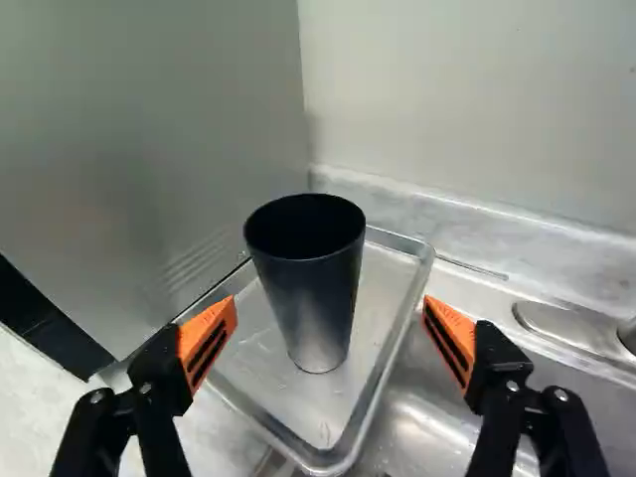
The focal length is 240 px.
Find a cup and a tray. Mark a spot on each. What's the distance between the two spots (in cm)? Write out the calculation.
Cup: at (307, 282), depth ≈ 15.3 cm
Tray: at (260, 371), depth ≈ 24.9 cm
Difference in the image plane ≈ 12.1 cm
Depth difference = 24.9 - 15.3 = 9.6 cm
Straight-line distance = √(difference in the image plane² + depth difference²) = √(12.1² + 9.6²) = 15.4 cm
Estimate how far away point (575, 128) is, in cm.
26.0
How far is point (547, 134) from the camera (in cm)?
27.6
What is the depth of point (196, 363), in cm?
12.9
